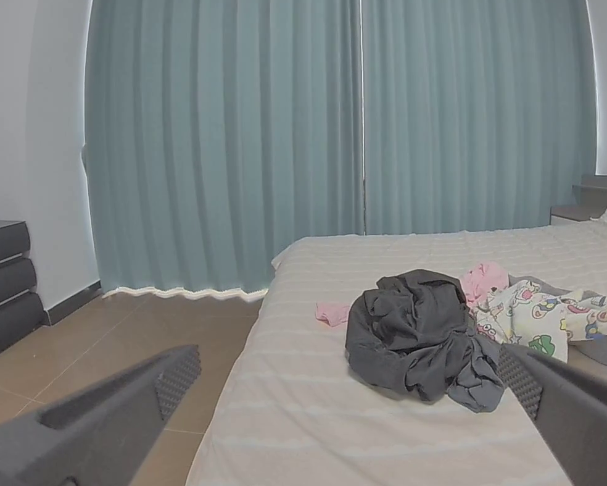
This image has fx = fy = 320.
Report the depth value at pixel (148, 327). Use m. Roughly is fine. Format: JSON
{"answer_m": 1.59}
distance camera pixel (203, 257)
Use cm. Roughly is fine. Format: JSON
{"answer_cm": 190}
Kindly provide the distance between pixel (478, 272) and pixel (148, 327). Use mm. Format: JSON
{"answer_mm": 1545}
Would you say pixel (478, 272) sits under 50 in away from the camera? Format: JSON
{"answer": true}
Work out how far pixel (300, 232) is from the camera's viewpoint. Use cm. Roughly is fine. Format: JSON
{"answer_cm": 180}
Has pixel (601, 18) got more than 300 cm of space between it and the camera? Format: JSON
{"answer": false}
